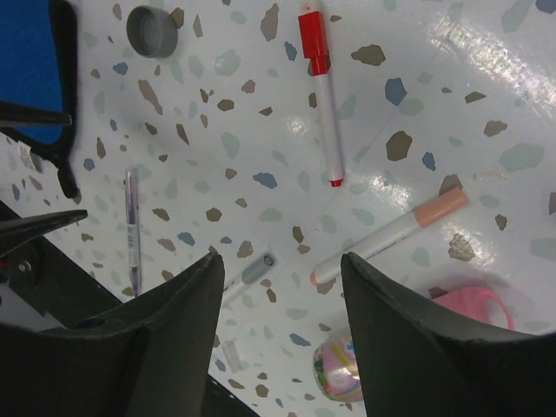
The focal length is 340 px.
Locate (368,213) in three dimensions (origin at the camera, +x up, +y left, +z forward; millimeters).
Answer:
(0, -57, 235)

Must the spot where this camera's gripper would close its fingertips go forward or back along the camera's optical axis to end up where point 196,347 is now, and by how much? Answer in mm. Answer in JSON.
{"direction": "back", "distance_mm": 47}

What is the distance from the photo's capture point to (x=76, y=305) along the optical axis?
41.3cm

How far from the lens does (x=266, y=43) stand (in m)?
0.220

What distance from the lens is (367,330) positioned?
101mm

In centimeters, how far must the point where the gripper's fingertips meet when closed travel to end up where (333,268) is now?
11.1

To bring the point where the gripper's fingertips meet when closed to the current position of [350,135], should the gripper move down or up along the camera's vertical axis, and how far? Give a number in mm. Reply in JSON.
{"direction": "up", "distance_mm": 68}

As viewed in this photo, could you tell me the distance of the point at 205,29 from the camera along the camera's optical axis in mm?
232

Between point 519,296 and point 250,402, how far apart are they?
27.7 centimetres

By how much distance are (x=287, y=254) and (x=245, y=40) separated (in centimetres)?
15.7

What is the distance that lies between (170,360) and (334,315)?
214mm

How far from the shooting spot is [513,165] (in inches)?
7.52

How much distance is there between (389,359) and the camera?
0.080 metres

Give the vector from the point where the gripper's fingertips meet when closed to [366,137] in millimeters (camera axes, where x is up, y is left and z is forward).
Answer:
(66, -53, 68)

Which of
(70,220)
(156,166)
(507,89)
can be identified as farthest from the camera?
(156,166)

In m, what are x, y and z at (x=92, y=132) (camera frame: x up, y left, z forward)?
(0.074, 0.175, 0.308)

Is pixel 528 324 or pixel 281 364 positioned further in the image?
pixel 281 364

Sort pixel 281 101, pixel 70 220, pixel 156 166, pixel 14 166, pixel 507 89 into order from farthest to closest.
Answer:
pixel 14 166, pixel 156 166, pixel 281 101, pixel 70 220, pixel 507 89

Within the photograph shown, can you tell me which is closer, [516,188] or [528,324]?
[516,188]

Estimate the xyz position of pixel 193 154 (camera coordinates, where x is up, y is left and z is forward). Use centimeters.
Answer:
(4.8, 7.3, 27.3)

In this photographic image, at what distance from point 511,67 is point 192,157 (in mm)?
218

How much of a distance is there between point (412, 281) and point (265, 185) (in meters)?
0.126

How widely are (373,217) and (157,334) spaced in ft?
0.612

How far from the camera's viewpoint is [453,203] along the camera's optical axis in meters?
0.203

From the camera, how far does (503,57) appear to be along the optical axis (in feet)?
0.576

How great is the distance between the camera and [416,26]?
0.185 metres

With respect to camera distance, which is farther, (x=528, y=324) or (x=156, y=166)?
(x=156, y=166)
